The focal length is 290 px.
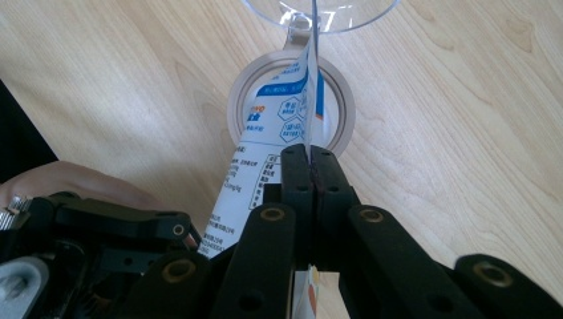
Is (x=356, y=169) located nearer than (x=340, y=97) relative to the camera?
No

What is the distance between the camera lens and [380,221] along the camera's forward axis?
7.1cm

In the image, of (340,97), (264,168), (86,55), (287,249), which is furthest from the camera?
(86,55)

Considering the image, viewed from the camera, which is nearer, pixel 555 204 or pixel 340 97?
pixel 340 97

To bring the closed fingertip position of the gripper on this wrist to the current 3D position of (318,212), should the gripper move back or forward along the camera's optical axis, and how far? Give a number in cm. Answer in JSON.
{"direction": "back", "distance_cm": 3.0}

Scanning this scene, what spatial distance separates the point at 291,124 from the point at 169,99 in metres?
0.174

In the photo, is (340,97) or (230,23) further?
(230,23)

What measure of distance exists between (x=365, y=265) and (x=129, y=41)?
0.287 m

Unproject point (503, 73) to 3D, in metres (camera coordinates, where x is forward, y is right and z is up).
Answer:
(0.275, 0.214, 0.082)

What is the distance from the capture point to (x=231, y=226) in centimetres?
13.0

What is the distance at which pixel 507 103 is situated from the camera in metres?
0.276

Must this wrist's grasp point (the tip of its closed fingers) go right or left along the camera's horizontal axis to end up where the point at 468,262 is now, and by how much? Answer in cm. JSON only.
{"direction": "right", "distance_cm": 2.9}

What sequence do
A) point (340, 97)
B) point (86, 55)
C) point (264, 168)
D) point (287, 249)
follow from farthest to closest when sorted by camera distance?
point (86, 55), point (340, 97), point (264, 168), point (287, 249)

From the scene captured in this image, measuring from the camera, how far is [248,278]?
5.2 centimetres

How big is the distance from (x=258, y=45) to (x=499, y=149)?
25.1 cm

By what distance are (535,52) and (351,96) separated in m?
0.233

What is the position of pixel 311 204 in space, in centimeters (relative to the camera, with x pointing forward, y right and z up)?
(8.1, 0.9, -1.3)

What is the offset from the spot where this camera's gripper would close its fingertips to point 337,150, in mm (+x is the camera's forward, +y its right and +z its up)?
(65, 26, 12)

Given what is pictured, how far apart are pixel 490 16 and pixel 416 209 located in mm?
198

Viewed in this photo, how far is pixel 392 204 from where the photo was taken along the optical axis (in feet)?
0.894

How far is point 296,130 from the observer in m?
0.131

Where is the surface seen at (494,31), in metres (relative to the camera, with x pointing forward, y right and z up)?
(0.275, 0.205, 0.123)

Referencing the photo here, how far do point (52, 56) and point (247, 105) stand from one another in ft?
0.704

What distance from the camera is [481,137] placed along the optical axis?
0.902ft

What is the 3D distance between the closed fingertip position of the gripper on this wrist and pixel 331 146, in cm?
7.2

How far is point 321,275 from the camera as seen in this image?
269 mm

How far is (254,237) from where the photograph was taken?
0.064m
